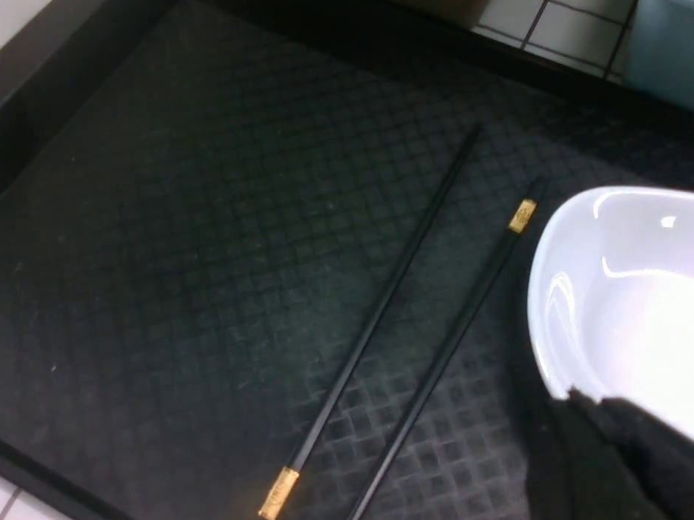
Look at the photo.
From where this photo was taken, how far away is the spot at pixel (178, 82) (millimetres)? Roughly is fine.

About 376 millimeters.

From where this photo was taken, how far away is the spot at pixel (686, 226) (millimetres)? Roughly is fine.

About 308 millimeters.

From where this photo was taken, how far away is the spot at pixel (453, 285) (millimetres)? Roughly is fine.

About 317 millimeters.

From where this photo was taken, how far away is the spot at pixel (292, 433) (millimetres)? Roughly is fine.

About 280 millimeters.

From where this photo was taken, how far away is the spot at pixel (499, 356) (millimetres)? Roughly is fine.

About 300 millimeters.

From where this photo was taken, how far away is the spot at pixel (637, 54) (millimetres)? Roughly is fine.

About 345 millimeters.

